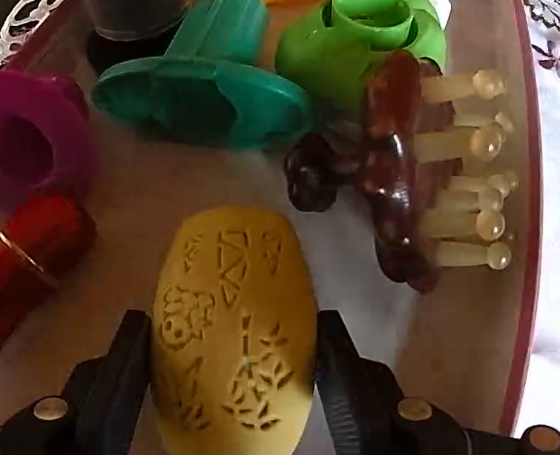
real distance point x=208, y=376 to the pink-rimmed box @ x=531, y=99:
13.7 centimeters.
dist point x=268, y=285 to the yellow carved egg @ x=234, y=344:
1.6 centimeters.
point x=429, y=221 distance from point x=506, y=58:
11.5 centimeters.
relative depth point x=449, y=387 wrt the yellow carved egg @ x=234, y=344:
2.4 centimeters.
